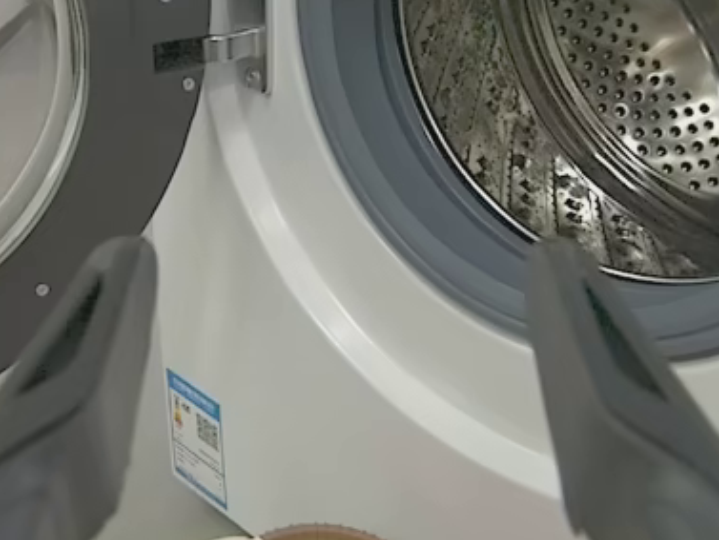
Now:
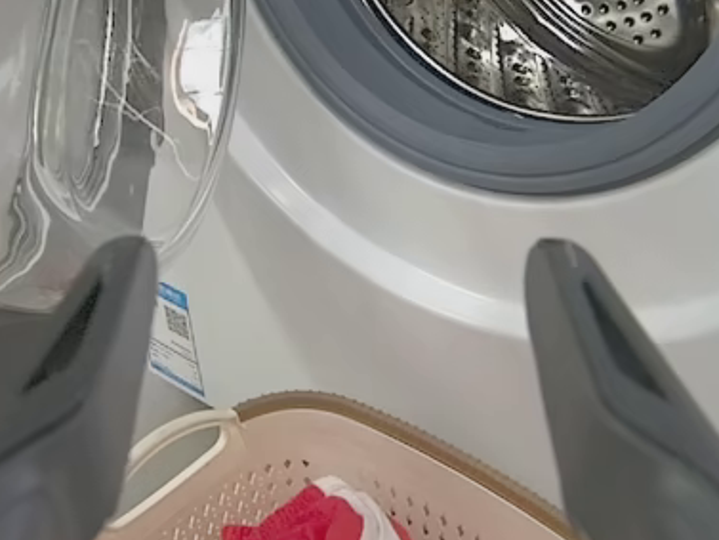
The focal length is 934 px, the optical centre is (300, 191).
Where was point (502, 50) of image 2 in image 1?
[556, 184]
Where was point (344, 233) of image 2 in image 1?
[389, 367]
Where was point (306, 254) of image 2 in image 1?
[348, 384]
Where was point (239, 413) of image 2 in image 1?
out of view
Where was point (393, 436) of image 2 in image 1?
out of view
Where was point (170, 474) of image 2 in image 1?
out of view
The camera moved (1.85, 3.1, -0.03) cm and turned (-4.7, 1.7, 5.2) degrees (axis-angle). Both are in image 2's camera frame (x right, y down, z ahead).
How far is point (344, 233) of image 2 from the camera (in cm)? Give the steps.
Match in image 1: (389, 367)
Lens distortion: small
Corrected for the turn = (389, 367) rotated by (4.7, -1.7, -5.2) degrees = (372, 281)
Shift in y = 281 - 233 = 48 px
Pixels from centre = 281 - 191 = 90 px
Depth = (focal length · move down - pixels from centre · move ahead) / shift = (934 · 3.1 - 90 · (-0.03)) / 48 = (2895.4 - (-2.7)) / 48 = 2898.1 / 48 = 60.4 cm
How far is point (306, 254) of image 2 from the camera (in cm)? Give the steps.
Match in image 1: (348, 384)
Lens distortion: small
Corrected for the turn = (348, 384) rotated by (4.7, -1.7, -5.2) degrees = (333, 301)
Shift in y = 301 - 254 = 47 px
Pixels from centre = 301 - 191 = 110 px
Depth = (focal length · move down - pixels from centre · move ahead) / shift = (934 · 3.1 - 110 · (-0.03)) / 47 = (2895.4 - (-3.3)) / 47 = 2898.7 / 47 = 61.7 cm
